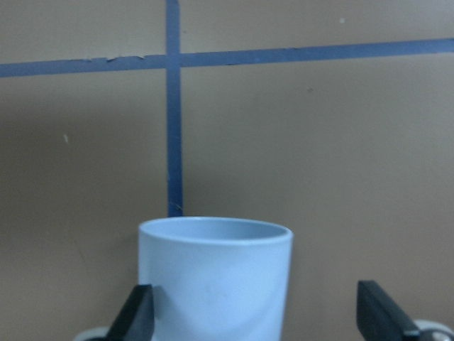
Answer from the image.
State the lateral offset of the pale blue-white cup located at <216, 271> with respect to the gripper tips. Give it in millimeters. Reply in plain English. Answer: The off-center distance of the pale blue-white cup located at <216, 271> from the gripper centerline is 17 millimeters to the left.
